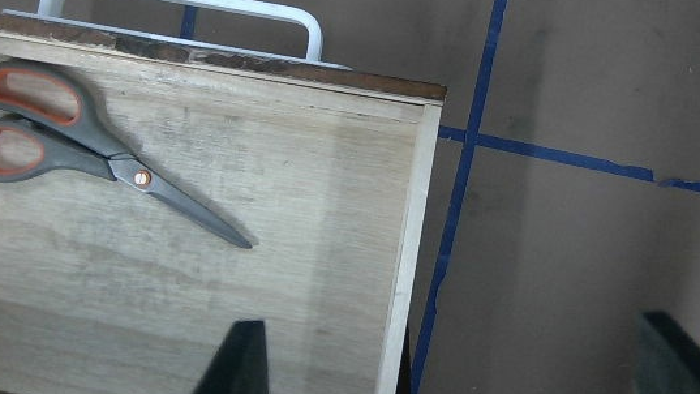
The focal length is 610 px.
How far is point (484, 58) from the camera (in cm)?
48.7
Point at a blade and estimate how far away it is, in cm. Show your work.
Position in the image: (128, 170)
Opposite edges: (111, 160), (241, 235)
Size in pixels = √((241 - 111)² + (235 - 160)²) = 150 px
Physical size ≈ 9.3 cm
Depth = focal length × physical size / size in pixels = 610 × 9.3 / 150 = 37.8 cm
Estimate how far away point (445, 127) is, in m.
0.49
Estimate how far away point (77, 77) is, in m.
0.39
